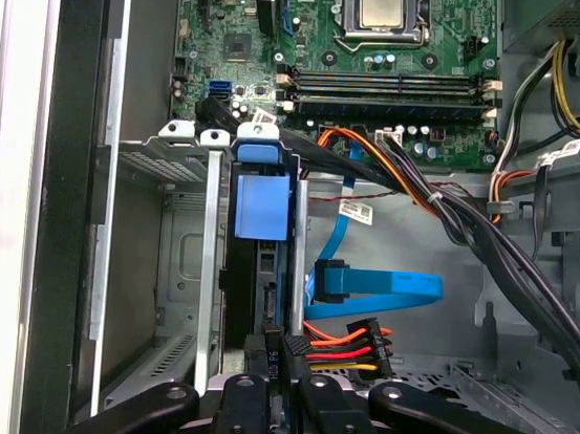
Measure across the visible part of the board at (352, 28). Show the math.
True span: about 24.3 cm
Edge pixels: (180, 28), (495, 28)
Apparent span = 495 - 180 = 315 px
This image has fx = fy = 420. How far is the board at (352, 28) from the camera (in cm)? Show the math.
Depth = focal length * true span / apparent span = 420 * 24.3 / 315 = 32.4 cm
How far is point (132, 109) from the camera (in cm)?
23.3
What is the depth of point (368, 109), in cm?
29.4
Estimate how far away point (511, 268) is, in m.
0.203
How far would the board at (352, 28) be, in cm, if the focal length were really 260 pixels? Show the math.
Depth = focal length * true span / apparent span = 260 * 24.3 / 315 = 20.1 cm
